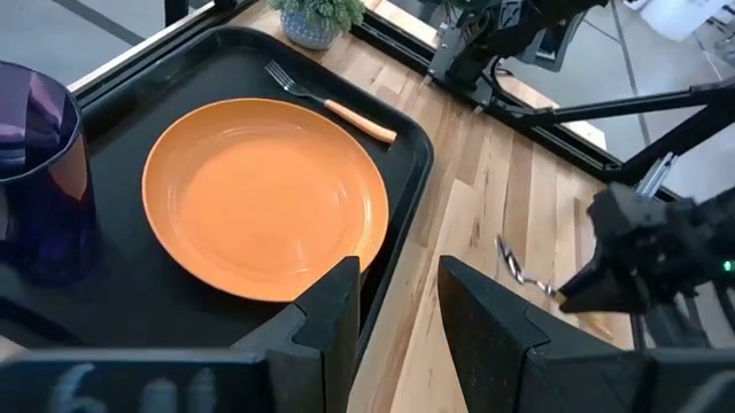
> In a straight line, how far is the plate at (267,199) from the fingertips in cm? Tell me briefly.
Distance is 32.6 cm.
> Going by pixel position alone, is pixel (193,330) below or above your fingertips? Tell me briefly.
Pixel (193,330) appears below the fingertips in the photo.
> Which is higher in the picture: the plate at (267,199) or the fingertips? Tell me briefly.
In the picture, the plate at (267,199) appears higher than the fingertips.
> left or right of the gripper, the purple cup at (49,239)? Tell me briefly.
From what I can see, left.
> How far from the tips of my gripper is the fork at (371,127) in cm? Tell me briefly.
approx 44.1 cm
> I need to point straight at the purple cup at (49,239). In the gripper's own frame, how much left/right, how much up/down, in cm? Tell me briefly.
Move 22.1 cm to the left and 4.5 cm down.
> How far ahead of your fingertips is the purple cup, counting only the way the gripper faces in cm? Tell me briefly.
Estimated 12.4 cm.
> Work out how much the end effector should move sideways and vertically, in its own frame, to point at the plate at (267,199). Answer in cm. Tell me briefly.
Move 12.5 cm to the left and 7.3 cm down.
